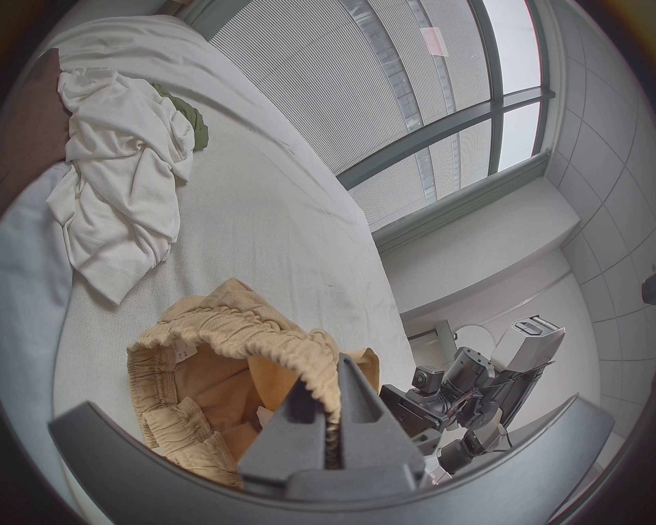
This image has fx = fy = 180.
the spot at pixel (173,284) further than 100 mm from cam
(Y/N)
Y
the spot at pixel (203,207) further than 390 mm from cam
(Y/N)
N
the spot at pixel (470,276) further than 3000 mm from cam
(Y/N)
N
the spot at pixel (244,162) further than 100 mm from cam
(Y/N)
Y
